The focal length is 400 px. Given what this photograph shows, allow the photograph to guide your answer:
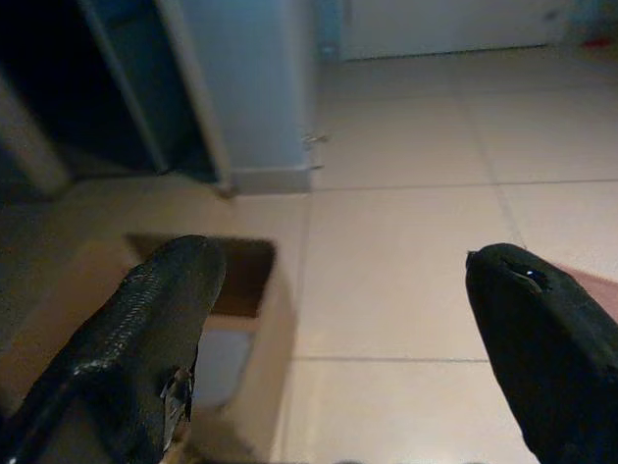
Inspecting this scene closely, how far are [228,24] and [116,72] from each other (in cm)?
39.9

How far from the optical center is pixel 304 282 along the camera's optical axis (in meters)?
0.96

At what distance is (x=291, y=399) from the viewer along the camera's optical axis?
792 mm

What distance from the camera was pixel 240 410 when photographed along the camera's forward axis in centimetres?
54.5

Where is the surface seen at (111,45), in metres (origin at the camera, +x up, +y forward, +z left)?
(0.490, 1.044, 0.520)

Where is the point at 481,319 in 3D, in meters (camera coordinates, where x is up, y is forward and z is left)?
(-0.020, 0.092, -0.040)

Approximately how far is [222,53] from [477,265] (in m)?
0.95

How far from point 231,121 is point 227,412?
738 mm

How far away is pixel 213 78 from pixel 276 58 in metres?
0.16

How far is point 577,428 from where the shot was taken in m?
0.06

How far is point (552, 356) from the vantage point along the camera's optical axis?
0.07m

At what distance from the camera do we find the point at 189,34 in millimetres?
898

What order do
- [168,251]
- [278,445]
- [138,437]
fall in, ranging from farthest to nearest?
1. [278,445]
2. [168,251]
3. [138,437]

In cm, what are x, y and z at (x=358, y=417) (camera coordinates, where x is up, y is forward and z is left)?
(-35.4, 75.8, -9.4)

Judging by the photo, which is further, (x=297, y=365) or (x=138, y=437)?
(x=297, y=365)

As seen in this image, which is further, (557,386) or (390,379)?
(390,379)

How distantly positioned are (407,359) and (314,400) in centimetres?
20.8

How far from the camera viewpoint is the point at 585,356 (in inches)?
2.36

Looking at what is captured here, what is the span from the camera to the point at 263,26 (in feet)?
2.89

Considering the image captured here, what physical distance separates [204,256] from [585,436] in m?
0.08

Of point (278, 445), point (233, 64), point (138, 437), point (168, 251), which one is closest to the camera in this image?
point (138, 437)

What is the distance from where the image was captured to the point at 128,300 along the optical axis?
0.220 ft

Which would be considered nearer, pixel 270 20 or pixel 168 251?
pixel 168 251
